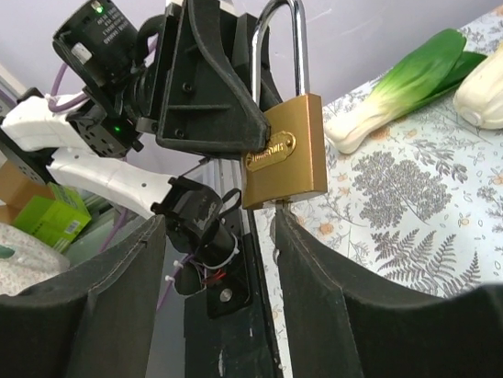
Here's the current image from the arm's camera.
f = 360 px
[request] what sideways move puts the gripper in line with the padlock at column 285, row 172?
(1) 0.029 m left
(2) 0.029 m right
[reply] 2
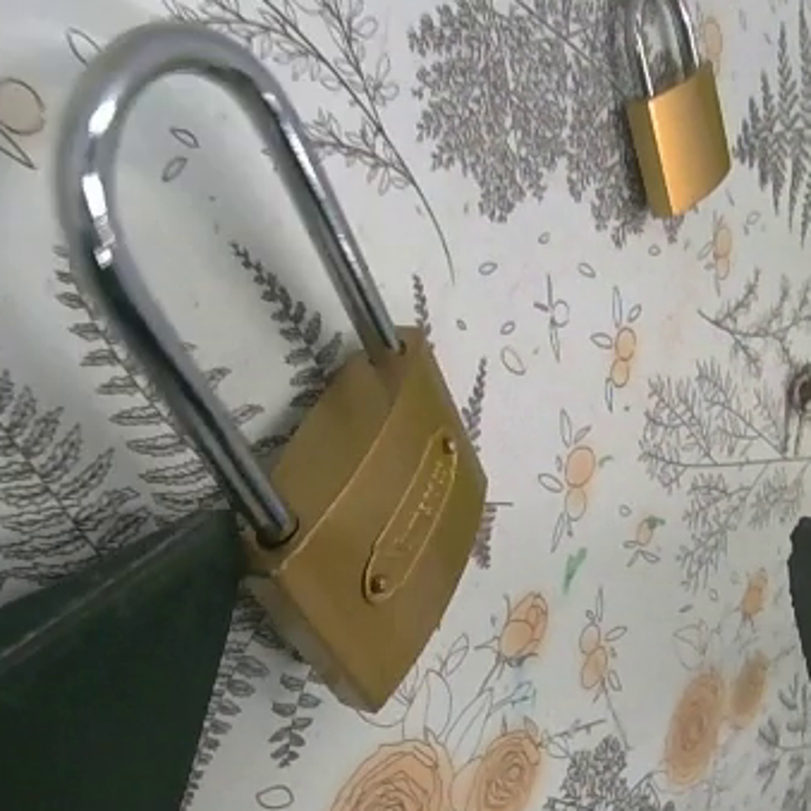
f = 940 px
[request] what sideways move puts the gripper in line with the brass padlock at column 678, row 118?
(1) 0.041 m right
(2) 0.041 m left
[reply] 1
